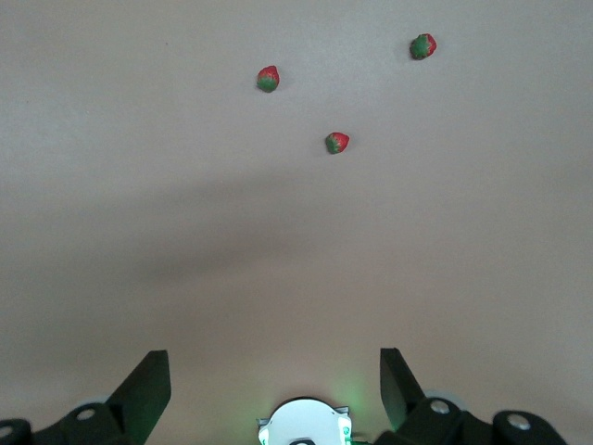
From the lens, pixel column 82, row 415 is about 10 centimetres away.
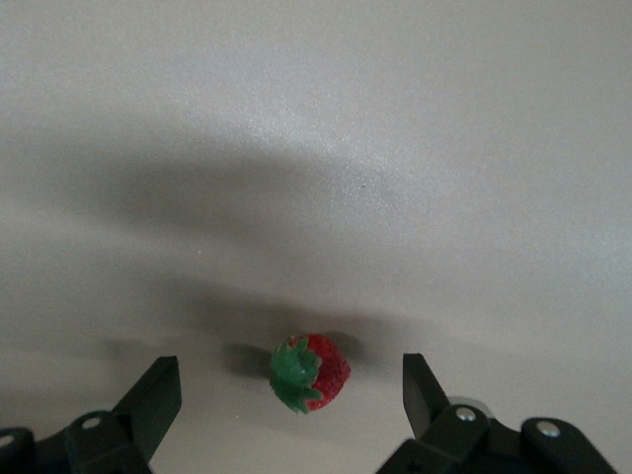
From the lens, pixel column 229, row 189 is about 16 centimetres away.
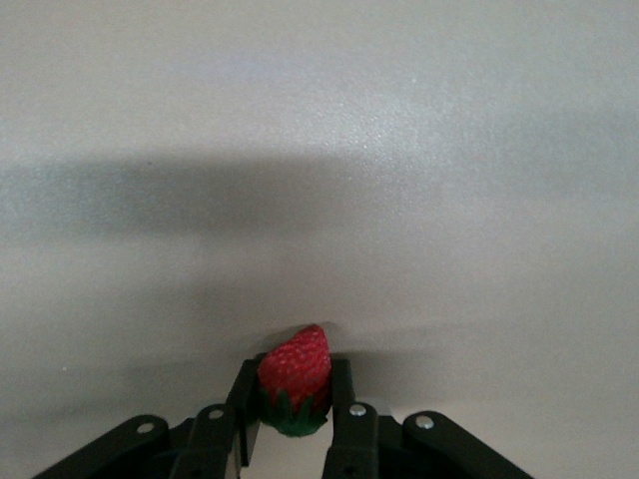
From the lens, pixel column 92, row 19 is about 13 centimetres away.
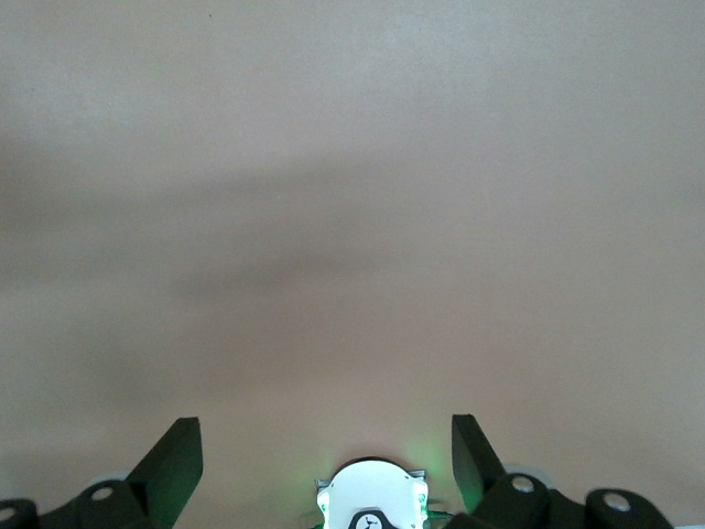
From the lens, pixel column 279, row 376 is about 65 centimetres away.
